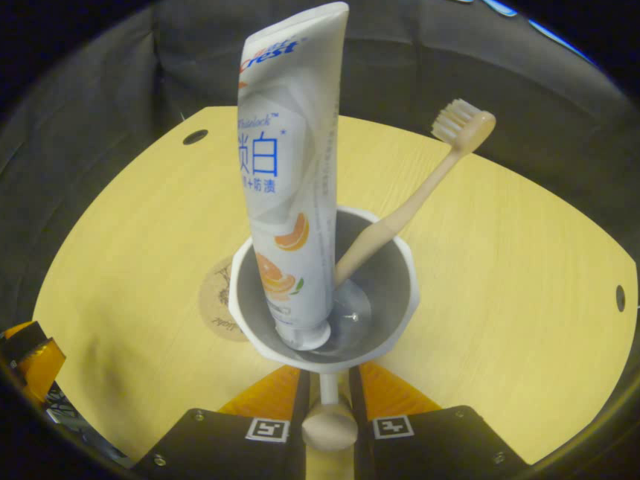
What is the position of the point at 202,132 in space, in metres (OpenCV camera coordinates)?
(-0.247, -0.262, 0.416)

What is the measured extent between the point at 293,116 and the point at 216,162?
13.57 inches

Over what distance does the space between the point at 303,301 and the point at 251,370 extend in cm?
15.0

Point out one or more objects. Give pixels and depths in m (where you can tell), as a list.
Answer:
- yellow desktop (506, 265): 0.206 m
- round cork coaster (216, 306): 0.214 m
- beige toothbrush (413, 204): 0.088 m
- white toothpaste tube (291, 167): 0.063 m
- white cup (382, 311)

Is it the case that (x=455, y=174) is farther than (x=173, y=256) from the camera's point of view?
Yes

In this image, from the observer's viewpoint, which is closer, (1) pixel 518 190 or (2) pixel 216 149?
(1) pixel 518 190

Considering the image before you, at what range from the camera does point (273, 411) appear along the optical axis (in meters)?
0.073

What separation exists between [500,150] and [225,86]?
0.632m

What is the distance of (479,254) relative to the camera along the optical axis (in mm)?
218

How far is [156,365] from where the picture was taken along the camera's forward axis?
184 millimetres

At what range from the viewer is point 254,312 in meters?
0.104

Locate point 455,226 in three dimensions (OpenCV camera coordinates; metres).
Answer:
(0.153, -0.019, 0.240)

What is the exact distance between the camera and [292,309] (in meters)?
0.092

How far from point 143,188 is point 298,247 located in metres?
0.431

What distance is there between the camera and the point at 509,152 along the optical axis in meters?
0.285

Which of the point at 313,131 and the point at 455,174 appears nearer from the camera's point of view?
the point at 313,131

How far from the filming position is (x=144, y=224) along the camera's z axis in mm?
293

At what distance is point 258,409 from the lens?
2.93 inches
